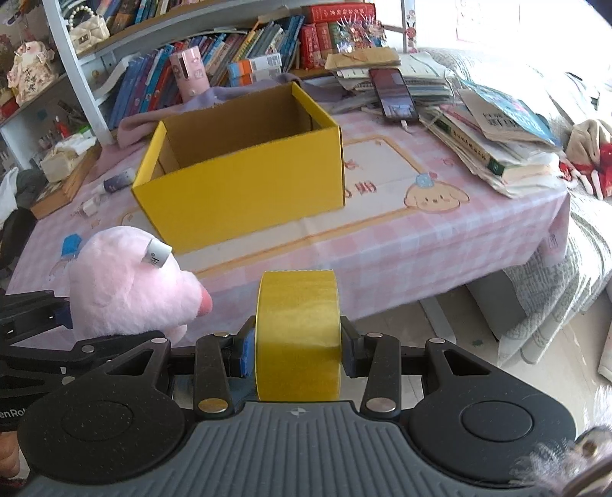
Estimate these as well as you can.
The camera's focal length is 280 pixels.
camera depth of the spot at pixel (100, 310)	11.6 cm
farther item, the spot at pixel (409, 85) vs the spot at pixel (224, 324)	the spot at pixel (409, 85)
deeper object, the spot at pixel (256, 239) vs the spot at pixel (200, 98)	the spot at pixel (200, 98)
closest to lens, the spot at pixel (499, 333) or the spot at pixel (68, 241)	the spot at pixel (68, 241)
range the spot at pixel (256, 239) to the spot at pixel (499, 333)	96.8 cm
